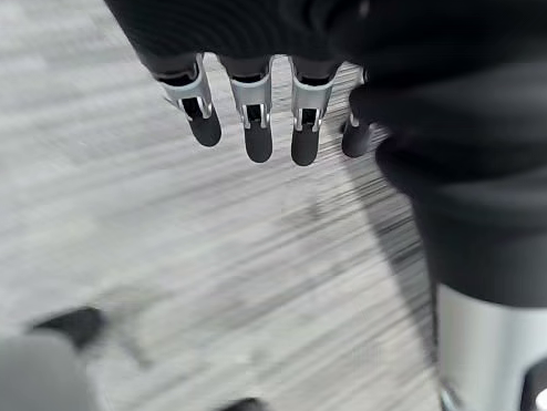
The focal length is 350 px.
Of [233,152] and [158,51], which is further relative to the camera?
[233,152]

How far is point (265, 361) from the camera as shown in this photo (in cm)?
57.3

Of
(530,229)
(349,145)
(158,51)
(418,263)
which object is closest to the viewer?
(530,229)

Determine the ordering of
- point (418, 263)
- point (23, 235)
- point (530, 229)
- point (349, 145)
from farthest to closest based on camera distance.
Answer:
1. point (418, 263)
2. point (23, 235)
3. point (349, 145)
4. point (530, 229)

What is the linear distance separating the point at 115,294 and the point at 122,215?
0.118 metres

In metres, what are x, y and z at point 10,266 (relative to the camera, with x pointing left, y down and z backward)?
(0.363, 0.085, -0.502)

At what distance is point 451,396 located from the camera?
0.275ft

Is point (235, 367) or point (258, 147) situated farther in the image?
point (235, 367)

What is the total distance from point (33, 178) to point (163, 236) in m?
0.201

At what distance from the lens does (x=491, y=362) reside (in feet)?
0.223

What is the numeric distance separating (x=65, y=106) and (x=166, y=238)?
0.259 m

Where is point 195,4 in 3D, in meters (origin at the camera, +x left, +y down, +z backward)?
(0.015, -0.040, -0.070)

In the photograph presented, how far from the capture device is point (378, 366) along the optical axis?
0.644m

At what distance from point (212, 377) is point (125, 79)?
50.3cm

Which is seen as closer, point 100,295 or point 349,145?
point 349,145

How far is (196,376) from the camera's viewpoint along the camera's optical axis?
538 millimetres

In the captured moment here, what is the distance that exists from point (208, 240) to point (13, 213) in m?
0.274

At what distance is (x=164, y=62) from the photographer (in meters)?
0.110

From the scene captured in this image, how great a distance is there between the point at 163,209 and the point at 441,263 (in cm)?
54.8

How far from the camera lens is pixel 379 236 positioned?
69.2 centimetres

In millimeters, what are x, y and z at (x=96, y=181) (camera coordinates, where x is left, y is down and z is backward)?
(271, -37, -553)

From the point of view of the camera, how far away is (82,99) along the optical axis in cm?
57.4

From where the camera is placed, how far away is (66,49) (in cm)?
58.5
